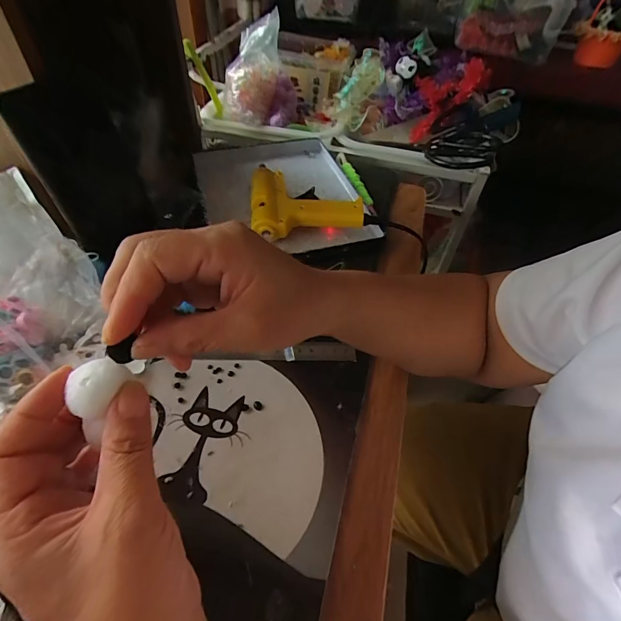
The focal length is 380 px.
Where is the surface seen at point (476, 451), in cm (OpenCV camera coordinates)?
(20.2, 17.2, 45.9)

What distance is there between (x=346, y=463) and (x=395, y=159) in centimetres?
46.8

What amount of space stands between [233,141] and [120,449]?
1.910 ft

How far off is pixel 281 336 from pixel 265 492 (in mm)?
126

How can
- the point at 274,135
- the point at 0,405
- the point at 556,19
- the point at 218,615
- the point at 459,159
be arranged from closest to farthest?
the point at 218,615 → the point at 0,405 → the point at 459,159 → the point at 274,135 → the point at 556,19

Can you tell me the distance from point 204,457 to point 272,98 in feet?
1.888

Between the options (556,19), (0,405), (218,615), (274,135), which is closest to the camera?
(218,615)

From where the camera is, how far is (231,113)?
610 mm

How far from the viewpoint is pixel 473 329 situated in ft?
0.987

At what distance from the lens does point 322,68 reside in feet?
2.161

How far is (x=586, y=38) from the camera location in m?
0.689

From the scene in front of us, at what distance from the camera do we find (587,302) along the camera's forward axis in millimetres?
229

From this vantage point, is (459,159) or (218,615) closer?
(218,615)

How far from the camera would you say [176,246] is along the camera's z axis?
0.555 ft

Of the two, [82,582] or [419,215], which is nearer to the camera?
[82,582]

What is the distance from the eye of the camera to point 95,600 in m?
0.142

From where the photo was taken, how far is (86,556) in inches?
5.75

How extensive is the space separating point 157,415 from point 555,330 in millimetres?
290

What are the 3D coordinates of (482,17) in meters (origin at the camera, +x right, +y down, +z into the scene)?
(0.311, -0.531, 0.681)

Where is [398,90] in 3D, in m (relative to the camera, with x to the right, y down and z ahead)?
(0.150, -0.374, 0.639)

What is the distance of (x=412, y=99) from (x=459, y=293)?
1.484 ft

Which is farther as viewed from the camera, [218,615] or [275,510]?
[275,510]

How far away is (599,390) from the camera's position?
0.731ft
